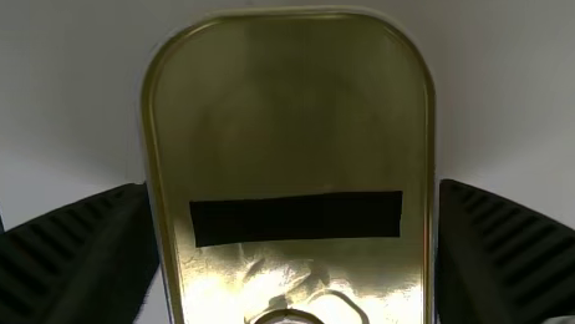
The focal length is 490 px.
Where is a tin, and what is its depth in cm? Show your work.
Location: (289, 117)
Opposite edges: (158, 234), (431, 234)
Span in pixels = 431 − 158 = 273 px
Actual span ≈ 5.7 cm
Distance = focal length × actual span ÷ span in pixels = 490 × 5.7 ÷ 273 = 10.2 cm
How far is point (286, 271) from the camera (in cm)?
10.5
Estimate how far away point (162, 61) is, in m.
0.09
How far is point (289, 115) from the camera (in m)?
0.10
